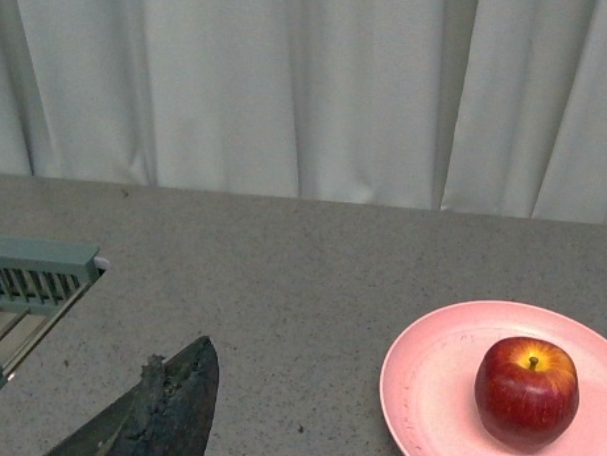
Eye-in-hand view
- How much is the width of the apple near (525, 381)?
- Measured across, the apple near (525, 381) comes to 7.4 cm.
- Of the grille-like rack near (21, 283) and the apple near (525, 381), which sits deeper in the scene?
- Out of the grille-like rack near (21, 283) and the apple near (525, 381), the one further from the camera is the grille-like rack.
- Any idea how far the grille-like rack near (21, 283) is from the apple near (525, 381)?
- The distance separating the grille-like rack near (21, 283) and the apple near (525, 381) is roughly 57.5 cm.
